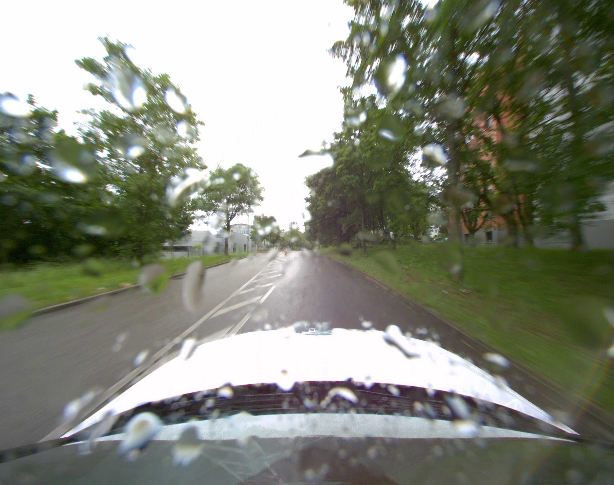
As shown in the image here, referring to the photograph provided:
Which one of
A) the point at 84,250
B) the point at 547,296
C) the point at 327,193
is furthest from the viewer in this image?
the point at 84,250

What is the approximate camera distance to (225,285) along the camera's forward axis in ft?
26.9

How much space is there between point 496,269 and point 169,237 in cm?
1600

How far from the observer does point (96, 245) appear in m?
23.1

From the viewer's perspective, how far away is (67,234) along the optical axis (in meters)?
19.5

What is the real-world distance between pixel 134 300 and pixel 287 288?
4.17 m

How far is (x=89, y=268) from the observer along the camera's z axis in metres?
11.2

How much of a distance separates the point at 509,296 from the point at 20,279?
15059 millimetres

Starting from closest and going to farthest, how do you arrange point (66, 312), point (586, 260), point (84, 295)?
1. point (66, 312)
2. point (84, 295)
3. point (586, 260)

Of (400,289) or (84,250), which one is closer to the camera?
(400,289)

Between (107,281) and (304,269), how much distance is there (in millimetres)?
8276

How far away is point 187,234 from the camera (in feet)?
96.2

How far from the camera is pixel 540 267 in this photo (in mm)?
6776

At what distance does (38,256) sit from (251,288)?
73.7 ft

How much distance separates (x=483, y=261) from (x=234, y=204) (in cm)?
2546

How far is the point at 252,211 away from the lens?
2494 centimetres

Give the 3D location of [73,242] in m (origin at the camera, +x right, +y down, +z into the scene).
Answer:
(-22.59, 0.16, 21.81)

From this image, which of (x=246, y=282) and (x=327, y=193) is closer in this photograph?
(x=246, y=282)

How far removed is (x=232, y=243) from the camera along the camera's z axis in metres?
54.6

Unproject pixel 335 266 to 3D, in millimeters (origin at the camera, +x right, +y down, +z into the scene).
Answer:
(1462, 1559, 14144)

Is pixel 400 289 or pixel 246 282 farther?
pixel 246 282

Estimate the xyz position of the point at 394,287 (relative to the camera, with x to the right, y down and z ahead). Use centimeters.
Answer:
(260, 143, 716)

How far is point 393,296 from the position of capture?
249 inches
